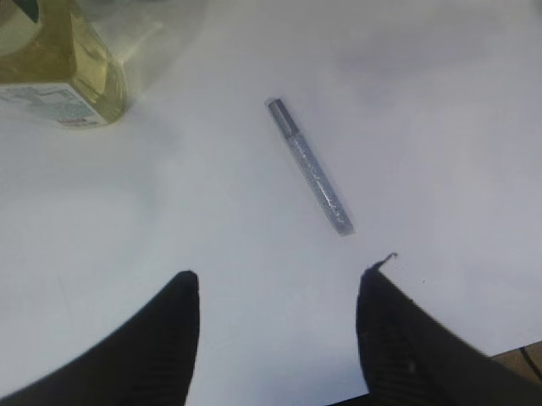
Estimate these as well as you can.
Getting the fingertips onto the yellow bottle requires moving 4.3 in left, 2.0 in up and 4.6 in forward.
Compared with the jaws, the grey glitter tube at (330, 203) is off to the right.
In this image, the depth of the grey glitter tube is roughly 13.8 in.
